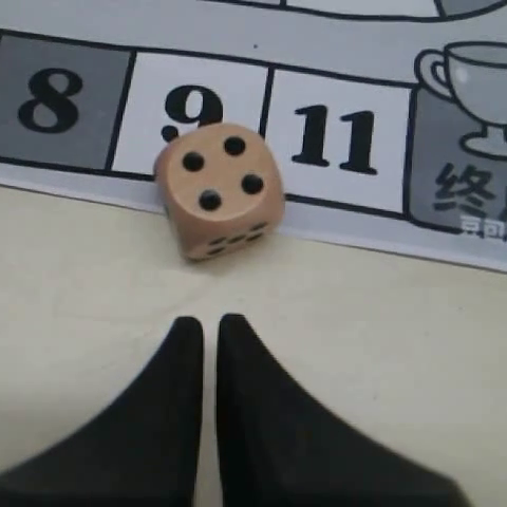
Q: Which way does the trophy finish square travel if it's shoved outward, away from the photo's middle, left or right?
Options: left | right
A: right
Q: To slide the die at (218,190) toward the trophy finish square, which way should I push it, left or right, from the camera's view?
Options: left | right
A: right
